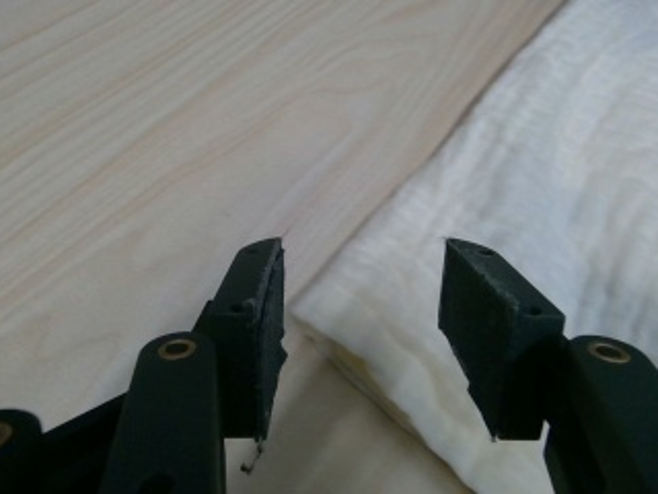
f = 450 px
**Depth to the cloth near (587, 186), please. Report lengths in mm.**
around 173 millimetres

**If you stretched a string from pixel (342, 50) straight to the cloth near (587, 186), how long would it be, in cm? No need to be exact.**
around 12 centimetres

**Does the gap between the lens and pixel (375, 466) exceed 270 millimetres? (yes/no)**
no

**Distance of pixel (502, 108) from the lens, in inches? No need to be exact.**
around 7 inches

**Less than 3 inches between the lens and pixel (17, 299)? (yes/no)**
no

